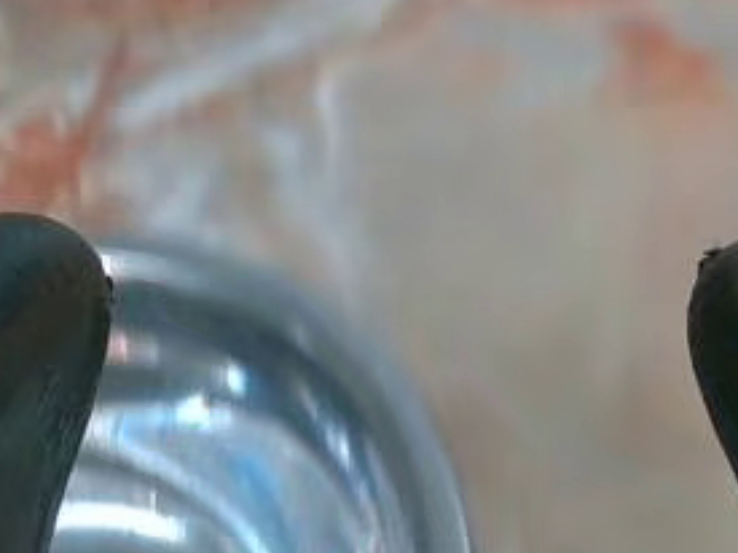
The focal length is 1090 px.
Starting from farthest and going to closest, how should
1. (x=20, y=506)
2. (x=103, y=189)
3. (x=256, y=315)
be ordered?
(x=103, y=189) → (x=256, y=315) → (x=20, y=506)

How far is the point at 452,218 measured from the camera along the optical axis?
9.81 inches

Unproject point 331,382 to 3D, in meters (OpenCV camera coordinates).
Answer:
(-0.006, 0.018, 0.179)

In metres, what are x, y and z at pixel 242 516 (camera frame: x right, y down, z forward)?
(-0.022, 0.042, 0.185)

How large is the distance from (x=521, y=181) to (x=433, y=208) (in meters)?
0.022

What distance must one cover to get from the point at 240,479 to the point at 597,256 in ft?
0.306

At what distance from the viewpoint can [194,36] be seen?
333 mm

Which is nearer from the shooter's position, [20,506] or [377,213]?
[20,506]

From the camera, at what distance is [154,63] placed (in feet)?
1.061

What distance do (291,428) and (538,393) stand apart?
48mm

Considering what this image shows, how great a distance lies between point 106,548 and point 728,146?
0.169 meters

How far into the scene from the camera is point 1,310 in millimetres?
78

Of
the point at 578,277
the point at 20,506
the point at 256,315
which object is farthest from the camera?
the point at 578,277

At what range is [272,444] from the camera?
0.615 feet

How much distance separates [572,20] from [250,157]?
0.340ft

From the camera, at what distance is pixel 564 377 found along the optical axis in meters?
0.206

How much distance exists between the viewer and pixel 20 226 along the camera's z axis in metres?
0.093

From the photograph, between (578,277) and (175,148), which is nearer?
(578,277)

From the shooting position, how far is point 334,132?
28.3 centimetres

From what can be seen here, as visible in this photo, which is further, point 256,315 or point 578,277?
point 578,277

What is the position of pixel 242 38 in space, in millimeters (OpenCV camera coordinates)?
(-38, -70, 328)

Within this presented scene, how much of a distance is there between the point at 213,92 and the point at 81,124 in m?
0.037

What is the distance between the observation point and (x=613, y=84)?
284 mm
